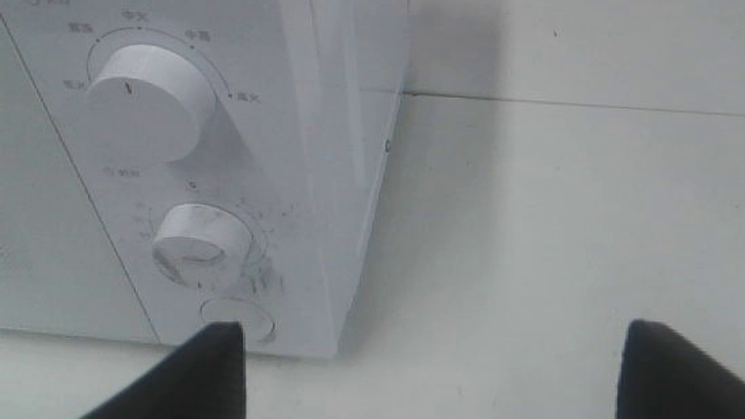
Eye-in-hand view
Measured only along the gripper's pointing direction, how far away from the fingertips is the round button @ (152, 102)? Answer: 114 millimetres
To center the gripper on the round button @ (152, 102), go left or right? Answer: left
